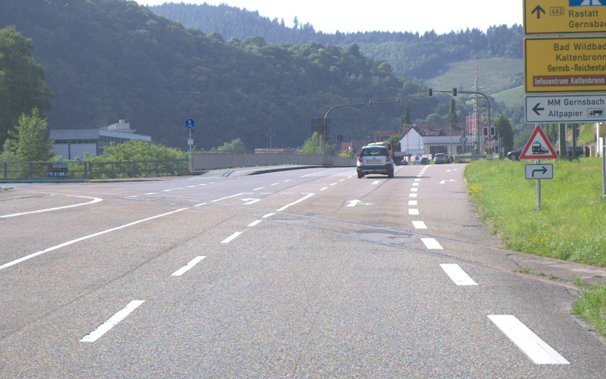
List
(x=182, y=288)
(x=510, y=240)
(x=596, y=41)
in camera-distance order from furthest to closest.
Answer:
(x=596, y=41) > (x=510, y=240) > (x=182, y=288)

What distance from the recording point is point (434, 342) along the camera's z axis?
10442 mm

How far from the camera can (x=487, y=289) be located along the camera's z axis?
14407 mm

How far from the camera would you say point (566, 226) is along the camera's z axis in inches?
855

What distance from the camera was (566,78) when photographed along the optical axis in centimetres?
2876

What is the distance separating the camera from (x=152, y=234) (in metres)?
21.7

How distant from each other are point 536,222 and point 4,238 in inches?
349

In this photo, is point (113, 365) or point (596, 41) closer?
point (113, 365)

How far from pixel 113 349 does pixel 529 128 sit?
20134 mm

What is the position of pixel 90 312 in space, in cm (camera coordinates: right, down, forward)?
(-185, 106, 1191)

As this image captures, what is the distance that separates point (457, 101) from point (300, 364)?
20.6m

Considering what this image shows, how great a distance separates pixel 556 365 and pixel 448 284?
17.9ft

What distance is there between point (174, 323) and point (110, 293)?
7.58ft

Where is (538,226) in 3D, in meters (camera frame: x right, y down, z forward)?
(3.79, 0.59, 22.02)

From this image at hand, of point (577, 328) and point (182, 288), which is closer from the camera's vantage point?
point (577, 328)

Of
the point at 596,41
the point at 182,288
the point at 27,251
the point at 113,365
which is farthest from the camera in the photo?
the point at 596,41

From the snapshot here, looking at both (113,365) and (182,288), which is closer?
(113,365)

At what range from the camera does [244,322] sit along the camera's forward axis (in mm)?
11456

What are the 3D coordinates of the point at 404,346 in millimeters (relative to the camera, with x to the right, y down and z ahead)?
(757, 1164, 10176)

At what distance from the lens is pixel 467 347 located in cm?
1008

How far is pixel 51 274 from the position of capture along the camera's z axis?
15.2 metres

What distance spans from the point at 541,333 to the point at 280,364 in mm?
2661

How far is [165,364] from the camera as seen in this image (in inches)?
364
